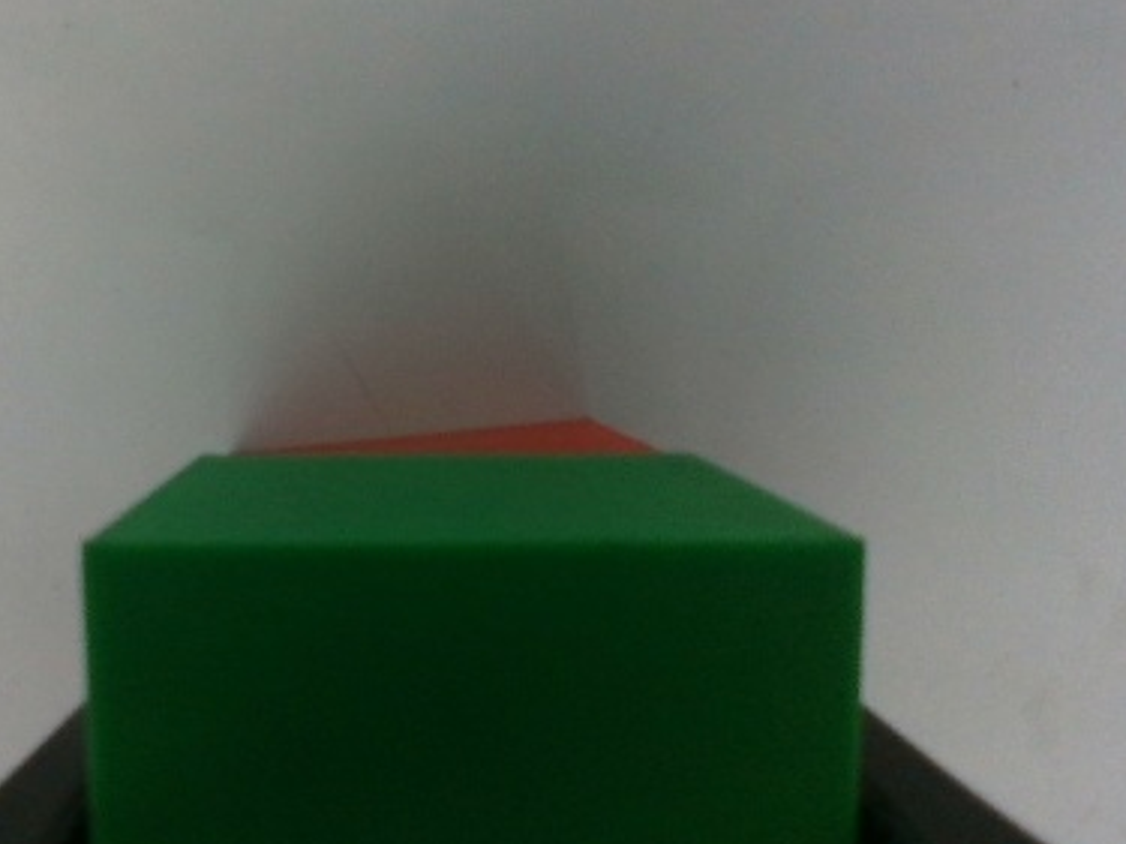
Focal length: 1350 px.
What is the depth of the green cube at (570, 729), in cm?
9.8
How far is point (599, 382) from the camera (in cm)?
18.1
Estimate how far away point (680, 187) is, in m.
0.180
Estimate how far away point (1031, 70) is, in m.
0.180
